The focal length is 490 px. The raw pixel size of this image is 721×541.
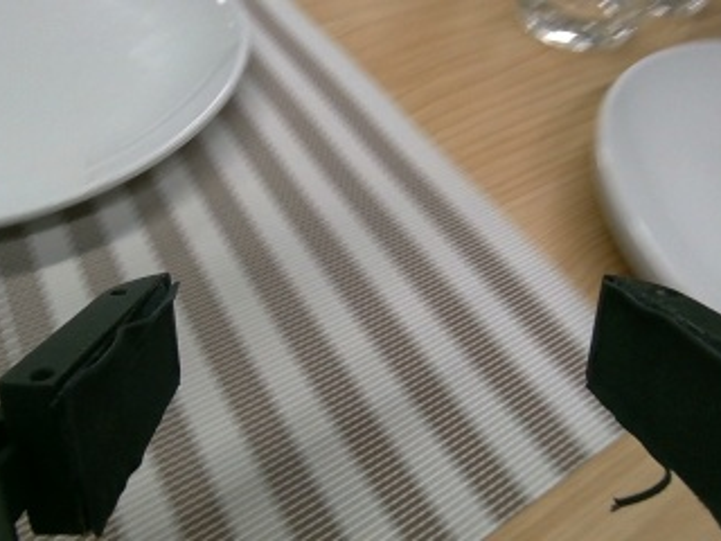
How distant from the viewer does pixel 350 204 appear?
0.179m

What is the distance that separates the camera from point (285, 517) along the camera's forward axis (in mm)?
119

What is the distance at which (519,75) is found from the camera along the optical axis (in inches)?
9.40

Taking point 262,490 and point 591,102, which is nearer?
point 262,490

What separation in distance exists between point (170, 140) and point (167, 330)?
10.2 centimetres

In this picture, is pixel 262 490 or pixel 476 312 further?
pixel 476 312

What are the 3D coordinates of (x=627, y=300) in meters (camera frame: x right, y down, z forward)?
(0.043, 0.005, 0.080)

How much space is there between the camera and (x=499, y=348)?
0.152 metres

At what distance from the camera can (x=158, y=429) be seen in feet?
0.415

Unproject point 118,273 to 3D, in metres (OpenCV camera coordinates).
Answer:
(-0.077, 0.001, 0.152)

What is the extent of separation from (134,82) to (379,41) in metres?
0.118

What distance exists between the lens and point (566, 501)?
0.424 ft

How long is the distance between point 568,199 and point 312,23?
0.153 meters

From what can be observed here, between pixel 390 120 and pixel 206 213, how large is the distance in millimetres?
89

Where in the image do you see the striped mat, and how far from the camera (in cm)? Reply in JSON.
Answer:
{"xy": [348, 339], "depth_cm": 14.8}

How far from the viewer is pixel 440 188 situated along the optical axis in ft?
0.618

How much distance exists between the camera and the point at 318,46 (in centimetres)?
23.5

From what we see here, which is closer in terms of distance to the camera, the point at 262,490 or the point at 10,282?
the point at 262,490
